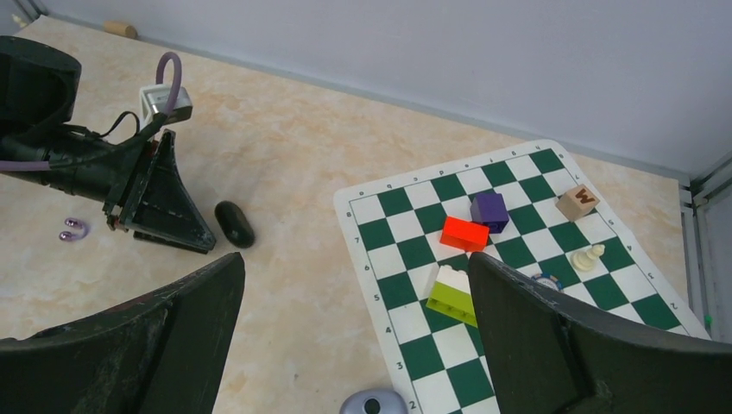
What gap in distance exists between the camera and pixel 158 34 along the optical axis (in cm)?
67.3

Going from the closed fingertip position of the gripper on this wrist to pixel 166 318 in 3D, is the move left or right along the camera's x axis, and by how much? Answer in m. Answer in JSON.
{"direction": "left", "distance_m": 0.043}

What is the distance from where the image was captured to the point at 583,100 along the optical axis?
19.08 inches

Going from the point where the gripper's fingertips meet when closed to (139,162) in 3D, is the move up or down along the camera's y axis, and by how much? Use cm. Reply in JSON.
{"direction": "up", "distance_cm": 6.6}

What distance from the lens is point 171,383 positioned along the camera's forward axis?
0.298 ft

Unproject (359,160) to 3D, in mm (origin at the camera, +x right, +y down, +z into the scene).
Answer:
(-9, -67, 516)

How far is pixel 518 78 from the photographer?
0.495 m

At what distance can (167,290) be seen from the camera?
4.01 inches

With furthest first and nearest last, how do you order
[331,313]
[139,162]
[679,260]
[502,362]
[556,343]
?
[679,260]
[331,313]
[139,162]
[502,362]
[556,343]

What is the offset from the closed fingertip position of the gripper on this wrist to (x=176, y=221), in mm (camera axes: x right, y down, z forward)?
(-181, -9, 214)

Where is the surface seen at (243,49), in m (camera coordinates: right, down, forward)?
(-0.207, -0.271, 0.629)

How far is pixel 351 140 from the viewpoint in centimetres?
53.7

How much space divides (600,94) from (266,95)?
47.0 cm

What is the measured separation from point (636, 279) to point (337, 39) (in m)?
0.499

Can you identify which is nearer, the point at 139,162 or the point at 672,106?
the point at 139,162

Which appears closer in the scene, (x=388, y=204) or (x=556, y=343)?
(x=556, y=343)

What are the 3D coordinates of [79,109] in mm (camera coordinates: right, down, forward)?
(-442, -154, 569)

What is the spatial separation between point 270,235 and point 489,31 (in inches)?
14.48

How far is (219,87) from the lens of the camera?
0.595 metres

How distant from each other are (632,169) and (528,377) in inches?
21.22

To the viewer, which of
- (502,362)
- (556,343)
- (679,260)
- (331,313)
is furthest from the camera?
(679,260)

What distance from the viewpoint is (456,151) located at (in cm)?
52.7

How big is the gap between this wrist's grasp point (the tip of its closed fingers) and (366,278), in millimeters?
283

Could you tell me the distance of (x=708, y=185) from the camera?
0.499 m

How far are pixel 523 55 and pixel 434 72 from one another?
0.396ft

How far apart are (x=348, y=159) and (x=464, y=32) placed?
22.2 centimetres

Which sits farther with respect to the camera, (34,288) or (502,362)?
(34,288)
